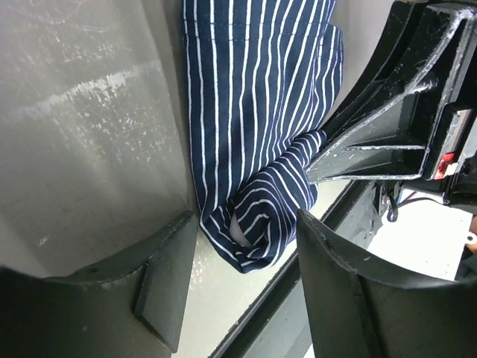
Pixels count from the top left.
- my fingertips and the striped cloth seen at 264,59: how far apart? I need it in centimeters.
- 7.7 cm
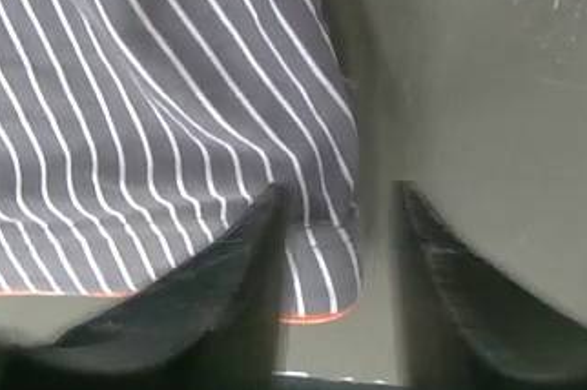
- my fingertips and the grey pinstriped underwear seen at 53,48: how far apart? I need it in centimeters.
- 7.0 cm
